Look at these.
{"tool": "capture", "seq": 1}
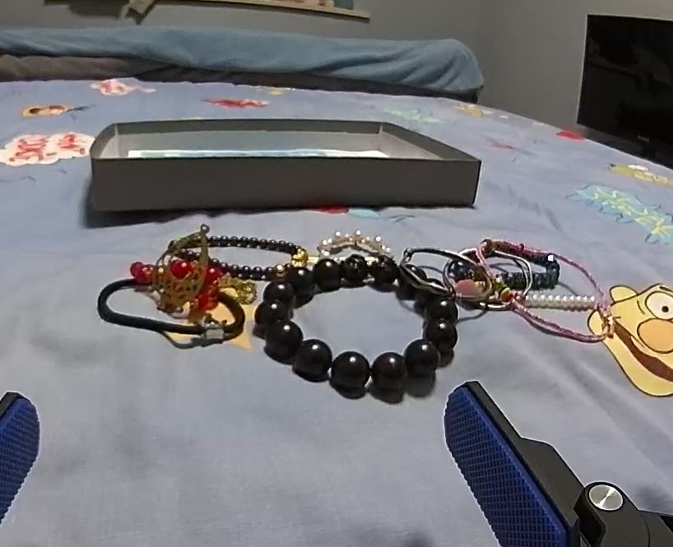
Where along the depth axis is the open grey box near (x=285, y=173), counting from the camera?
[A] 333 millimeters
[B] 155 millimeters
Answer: A
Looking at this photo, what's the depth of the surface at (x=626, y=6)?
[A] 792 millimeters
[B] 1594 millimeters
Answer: B
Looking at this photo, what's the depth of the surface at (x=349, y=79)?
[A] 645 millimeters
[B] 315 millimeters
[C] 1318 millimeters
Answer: C
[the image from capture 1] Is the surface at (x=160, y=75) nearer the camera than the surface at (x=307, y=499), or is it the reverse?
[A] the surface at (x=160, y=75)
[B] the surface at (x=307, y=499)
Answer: B
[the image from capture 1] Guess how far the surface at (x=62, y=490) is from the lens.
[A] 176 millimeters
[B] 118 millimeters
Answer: B
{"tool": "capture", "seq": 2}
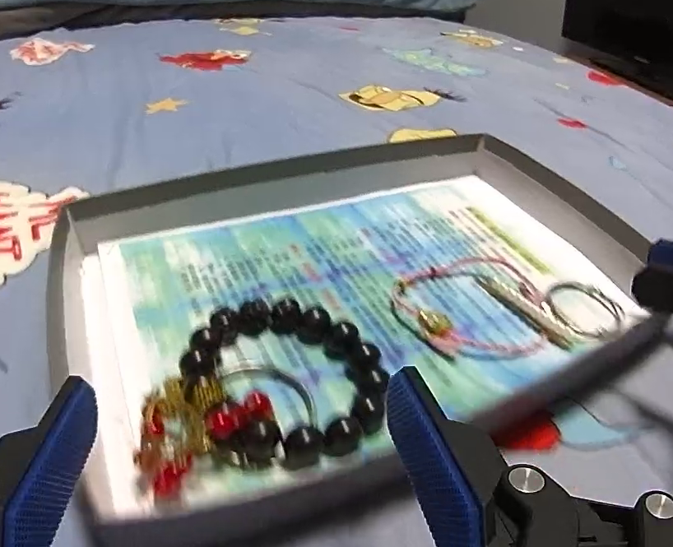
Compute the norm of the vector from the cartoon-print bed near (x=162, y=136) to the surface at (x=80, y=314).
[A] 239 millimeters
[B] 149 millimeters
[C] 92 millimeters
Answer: A
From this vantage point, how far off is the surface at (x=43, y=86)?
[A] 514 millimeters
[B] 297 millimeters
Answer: A
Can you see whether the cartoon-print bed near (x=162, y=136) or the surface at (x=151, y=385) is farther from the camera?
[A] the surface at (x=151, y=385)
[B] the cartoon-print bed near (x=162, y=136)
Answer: B
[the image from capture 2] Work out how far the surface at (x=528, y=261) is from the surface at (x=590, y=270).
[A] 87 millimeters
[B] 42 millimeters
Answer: B
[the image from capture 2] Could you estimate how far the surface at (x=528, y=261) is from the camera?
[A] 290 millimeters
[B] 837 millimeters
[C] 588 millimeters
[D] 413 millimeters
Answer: A
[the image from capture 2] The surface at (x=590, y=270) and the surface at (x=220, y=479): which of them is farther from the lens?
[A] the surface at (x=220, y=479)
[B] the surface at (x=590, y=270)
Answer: B
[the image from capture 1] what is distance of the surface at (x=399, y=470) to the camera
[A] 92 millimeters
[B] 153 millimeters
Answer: B
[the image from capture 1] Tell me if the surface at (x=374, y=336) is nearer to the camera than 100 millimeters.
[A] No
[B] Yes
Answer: A
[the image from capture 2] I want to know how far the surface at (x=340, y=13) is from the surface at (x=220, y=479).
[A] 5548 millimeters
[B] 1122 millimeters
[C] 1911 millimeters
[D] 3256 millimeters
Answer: B
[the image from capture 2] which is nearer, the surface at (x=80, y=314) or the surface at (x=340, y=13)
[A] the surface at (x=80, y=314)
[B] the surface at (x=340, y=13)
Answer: A
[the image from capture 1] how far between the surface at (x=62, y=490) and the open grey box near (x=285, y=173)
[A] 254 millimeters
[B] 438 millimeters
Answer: A
